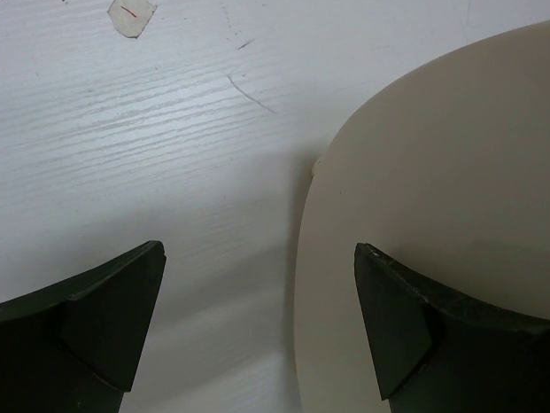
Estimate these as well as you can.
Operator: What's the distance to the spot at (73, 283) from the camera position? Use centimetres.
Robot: 9.5 centimetres.
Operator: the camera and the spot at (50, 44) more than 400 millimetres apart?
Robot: no
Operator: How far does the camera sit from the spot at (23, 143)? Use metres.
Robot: 0.185 metres from the camera.
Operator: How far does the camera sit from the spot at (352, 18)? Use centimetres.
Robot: Around 25.4 centimetres.
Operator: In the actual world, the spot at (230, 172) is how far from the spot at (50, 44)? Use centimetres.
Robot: Somewhere around 12.1 centimetres.
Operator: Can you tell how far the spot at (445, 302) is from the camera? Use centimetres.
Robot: That's 8.2 centimetres.
